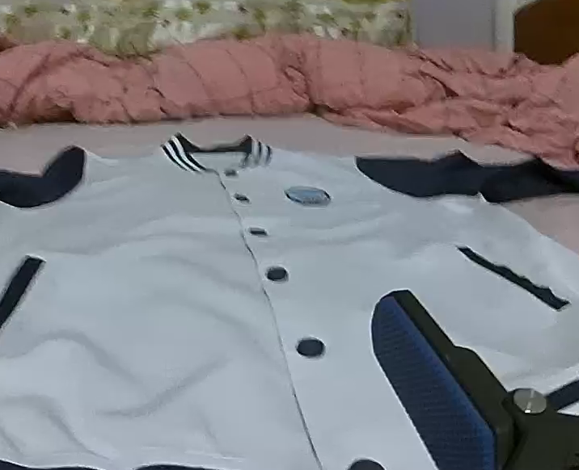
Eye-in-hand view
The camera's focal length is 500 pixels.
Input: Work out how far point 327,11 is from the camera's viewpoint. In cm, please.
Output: 143.6 cm
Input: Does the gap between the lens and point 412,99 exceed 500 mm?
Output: Yes
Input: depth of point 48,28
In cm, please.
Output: 121.6 cm
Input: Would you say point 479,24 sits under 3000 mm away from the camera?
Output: Yes
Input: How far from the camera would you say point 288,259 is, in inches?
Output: 17.8 in
